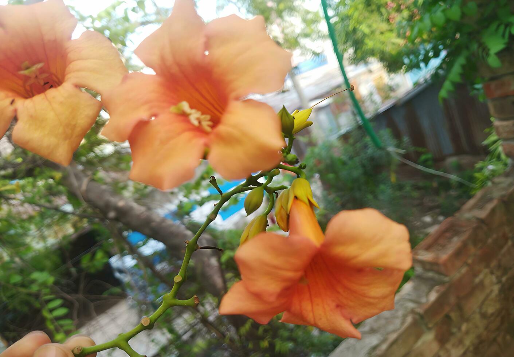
How broad is the weathered brick @ (448, 245) in m? Format: JSON
Answer: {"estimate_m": 0.13}
In this picture, how far from the camera is the thin wire @ (427, 170) in m? Format: JSON
Answer: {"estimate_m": 2.15}
